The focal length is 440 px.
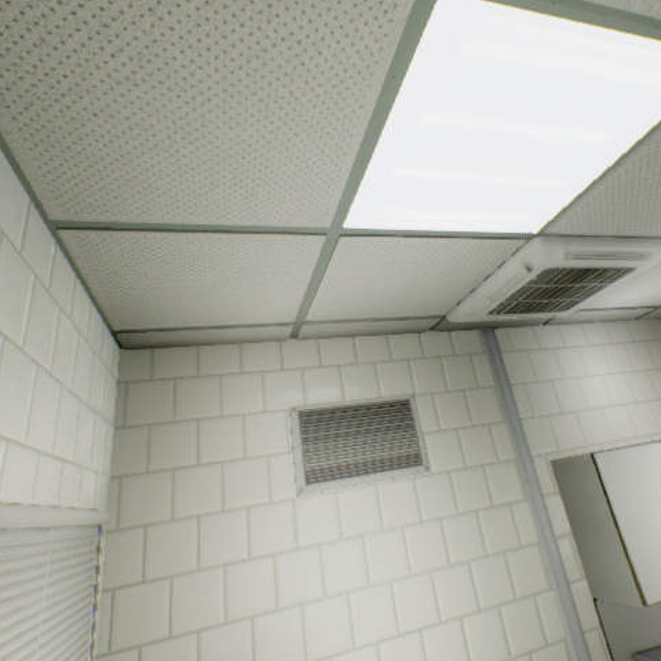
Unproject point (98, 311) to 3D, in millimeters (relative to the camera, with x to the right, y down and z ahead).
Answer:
(-1101, -105, 2245)

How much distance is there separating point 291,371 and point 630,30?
7.78ft

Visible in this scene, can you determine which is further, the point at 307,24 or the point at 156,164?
the point at 156,164

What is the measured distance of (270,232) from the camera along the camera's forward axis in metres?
1.75

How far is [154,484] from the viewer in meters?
2.53

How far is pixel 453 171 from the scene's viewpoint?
1485mm

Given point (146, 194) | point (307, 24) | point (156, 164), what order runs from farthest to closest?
point (146, 194) → point (156, 164) → point (307, 24)

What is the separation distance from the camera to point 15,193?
1331 millimetres

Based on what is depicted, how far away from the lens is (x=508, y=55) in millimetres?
1057

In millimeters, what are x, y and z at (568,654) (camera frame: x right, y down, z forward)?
(1390, 1862, 2625)

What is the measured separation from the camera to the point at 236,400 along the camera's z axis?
9.06ft

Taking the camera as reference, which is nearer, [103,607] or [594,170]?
[594,170]

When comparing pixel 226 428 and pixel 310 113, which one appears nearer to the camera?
pixel 310 113

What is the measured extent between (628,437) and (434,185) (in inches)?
113

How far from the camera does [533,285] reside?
2411 mm

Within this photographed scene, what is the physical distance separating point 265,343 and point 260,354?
0.26ft

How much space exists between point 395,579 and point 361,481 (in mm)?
539

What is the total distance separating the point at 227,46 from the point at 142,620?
2.49 m

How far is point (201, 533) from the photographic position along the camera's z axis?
2493 mm

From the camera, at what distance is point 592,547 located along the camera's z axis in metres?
2.72

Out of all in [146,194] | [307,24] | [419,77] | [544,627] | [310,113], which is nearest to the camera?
[307,24]

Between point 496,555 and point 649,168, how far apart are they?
2.32 metres

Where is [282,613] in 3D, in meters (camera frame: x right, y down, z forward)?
(-0.22, 1.42, 2.44)
